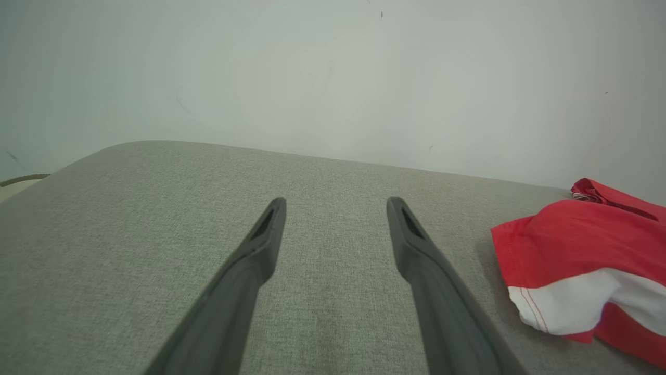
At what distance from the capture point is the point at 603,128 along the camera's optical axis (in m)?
0.574

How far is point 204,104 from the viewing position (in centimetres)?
53.0

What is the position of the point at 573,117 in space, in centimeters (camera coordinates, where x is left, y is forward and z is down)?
(-56.3, 56.3, -14.4)

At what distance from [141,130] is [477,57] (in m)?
0.727

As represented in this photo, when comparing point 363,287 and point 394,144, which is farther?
point 394,144

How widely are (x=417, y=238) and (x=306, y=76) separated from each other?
495 millimetres

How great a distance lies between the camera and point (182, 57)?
49.0cm

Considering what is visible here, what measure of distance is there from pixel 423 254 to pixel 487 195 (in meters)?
0.361

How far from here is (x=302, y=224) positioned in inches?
9.85

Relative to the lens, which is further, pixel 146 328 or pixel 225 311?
pixel 146 328

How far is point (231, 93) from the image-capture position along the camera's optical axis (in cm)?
52.2

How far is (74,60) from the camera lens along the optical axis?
48.0 cm

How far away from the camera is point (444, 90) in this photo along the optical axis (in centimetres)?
53.3

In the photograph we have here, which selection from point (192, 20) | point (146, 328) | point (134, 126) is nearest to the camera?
point (146, 328)

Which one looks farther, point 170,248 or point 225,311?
point 170,248

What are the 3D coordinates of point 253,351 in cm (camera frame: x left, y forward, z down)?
(4.6, 15.1, 10.4)

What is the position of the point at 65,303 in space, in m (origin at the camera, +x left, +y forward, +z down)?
(0.175, 0.158, 0.082)

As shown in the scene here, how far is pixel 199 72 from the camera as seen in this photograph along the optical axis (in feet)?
1.650

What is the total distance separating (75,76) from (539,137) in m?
1.024

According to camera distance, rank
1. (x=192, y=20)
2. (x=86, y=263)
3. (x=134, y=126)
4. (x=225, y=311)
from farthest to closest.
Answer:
(x=134, y=126)
(x=192, y=20)
(x=86, y=263)
(x=225, y=311)

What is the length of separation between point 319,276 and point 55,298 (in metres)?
0.180

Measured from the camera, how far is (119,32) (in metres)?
0.465

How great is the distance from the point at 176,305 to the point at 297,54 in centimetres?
46.7
